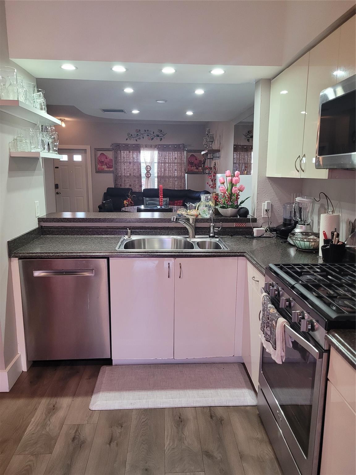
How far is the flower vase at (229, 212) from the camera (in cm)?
328.5
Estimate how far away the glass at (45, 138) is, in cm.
280.0
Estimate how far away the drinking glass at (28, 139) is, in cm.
264.7
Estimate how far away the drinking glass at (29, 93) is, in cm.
246.0
